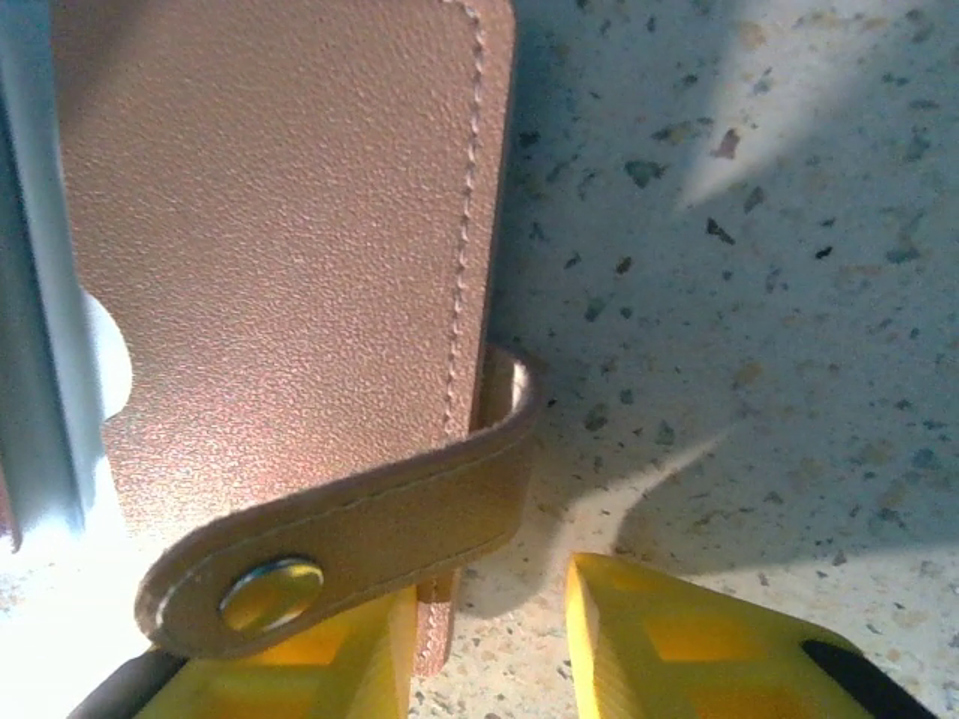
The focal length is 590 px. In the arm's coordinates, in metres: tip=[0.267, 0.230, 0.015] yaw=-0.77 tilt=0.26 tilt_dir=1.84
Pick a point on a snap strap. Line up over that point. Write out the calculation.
Snap strap: at (345, 539)
Where the gripper would land: (498, 560)
Gap right in the image ≈ -0.009 m
Gap up in the image ≈ 0.026 m
Image right, in the arm's axes = (cos(yaw), sin(yaw)) = (cos(-0.77), sin(-0.77)) = (0.718, -0.696)
Image up, in the arm's axes = (-sin(yaw), cos(yaw)) = (0.696, 0.718)
Move = gap right × image right + gap up × image up = -0.009 × (0.718, -0.696) + 0.026 × (0.696, 0.718) = (0.012, 0.025) m
New position = tip + move = (0.267, 0.230) + (0.012, 0.025) = (0.279, 0.255) m
Distance to move = √(0.012² + 0.025²) = 0.028 m
Lined up before the move (within 0.02 m)? 0.028 ≥ 0.02, so no
